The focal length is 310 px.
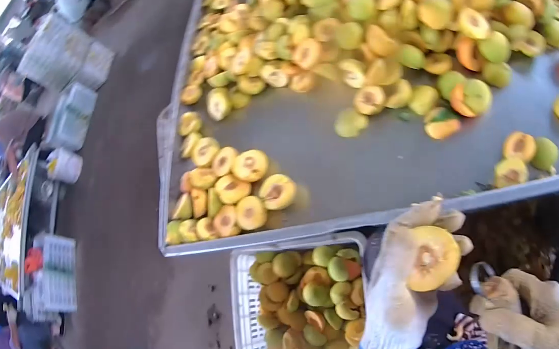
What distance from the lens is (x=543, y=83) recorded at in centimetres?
38.8

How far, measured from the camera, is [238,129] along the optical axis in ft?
2.452

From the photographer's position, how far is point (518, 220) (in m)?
0.607

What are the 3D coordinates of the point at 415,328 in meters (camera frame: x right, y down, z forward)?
(0.127, 0.152, 0.256)

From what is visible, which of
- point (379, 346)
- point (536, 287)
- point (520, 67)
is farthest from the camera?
point (520, 67)

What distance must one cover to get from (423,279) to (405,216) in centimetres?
6.5

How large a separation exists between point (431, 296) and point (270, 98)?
557 mm

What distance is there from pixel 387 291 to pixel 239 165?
1.442ft

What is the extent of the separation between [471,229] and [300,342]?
51.5cm

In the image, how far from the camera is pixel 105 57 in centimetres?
234.2

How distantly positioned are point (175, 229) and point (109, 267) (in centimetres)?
122.2

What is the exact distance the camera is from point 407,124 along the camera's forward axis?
20.36 inches

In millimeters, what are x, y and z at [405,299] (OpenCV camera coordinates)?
(109, 113, 246)

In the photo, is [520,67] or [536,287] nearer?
[536,287]

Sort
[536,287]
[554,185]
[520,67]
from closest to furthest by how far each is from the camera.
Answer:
[536,287], [554,185], [520,67]

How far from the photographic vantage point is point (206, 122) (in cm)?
82.6

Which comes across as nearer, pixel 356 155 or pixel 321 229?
pixel 321 229

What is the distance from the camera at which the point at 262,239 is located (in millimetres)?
551

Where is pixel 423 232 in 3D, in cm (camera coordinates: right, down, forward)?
(12.9, 5.4, 25.8)

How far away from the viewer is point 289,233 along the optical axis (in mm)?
528

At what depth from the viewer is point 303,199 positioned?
1.942 ft

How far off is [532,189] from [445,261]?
0.227 meters
